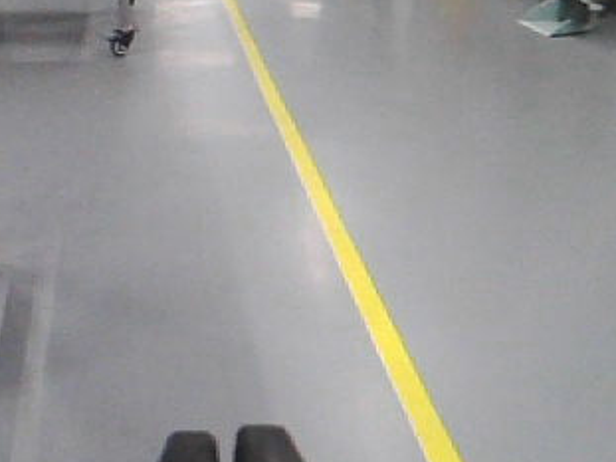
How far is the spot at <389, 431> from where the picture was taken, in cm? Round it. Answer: 167 cm.
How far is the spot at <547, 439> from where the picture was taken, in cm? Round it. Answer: 167 cm.
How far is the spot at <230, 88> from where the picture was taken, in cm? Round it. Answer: 336 cm.
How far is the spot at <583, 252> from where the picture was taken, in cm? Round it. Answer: 233 cm.
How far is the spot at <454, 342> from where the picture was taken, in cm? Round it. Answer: 194 cm.
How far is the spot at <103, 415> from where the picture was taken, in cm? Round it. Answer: 167 cm.
